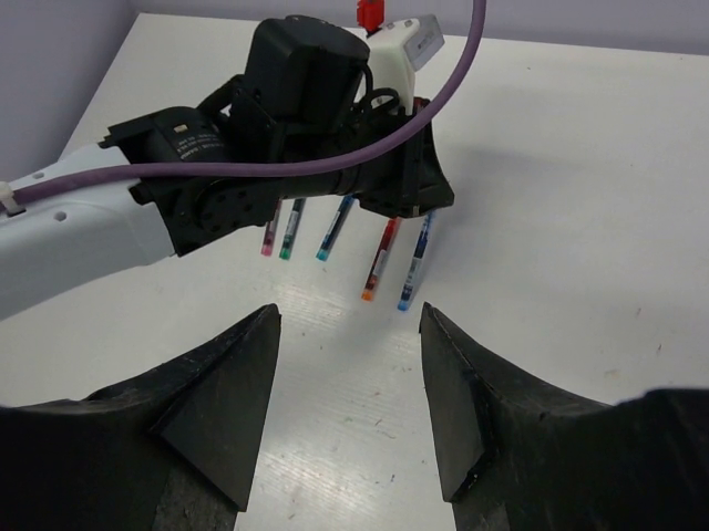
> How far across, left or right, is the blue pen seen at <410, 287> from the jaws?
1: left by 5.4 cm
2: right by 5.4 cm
2
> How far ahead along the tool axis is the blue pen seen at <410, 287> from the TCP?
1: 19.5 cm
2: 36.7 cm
1
